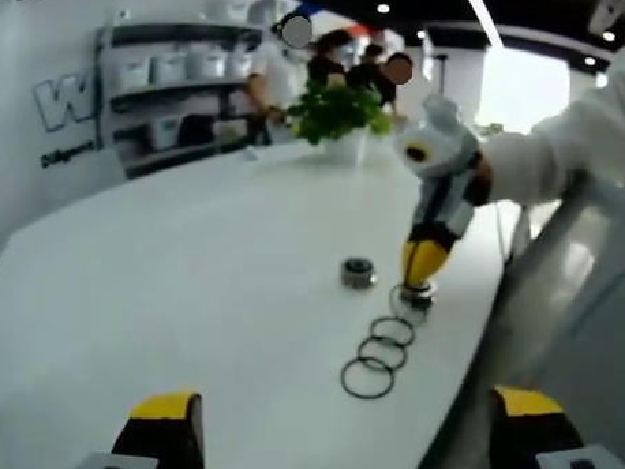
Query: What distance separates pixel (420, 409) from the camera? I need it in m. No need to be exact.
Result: Approximately 0.18 metres
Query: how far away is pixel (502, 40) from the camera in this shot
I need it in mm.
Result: Approximately 3394 millimetres
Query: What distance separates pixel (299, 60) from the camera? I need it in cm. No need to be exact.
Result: Approximately 159 centimetres
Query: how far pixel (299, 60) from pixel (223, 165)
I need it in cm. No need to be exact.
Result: Approximately 102 centimetres
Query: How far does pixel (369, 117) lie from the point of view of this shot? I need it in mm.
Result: Approximately 882 millimetres
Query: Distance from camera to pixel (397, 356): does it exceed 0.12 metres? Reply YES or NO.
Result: YES
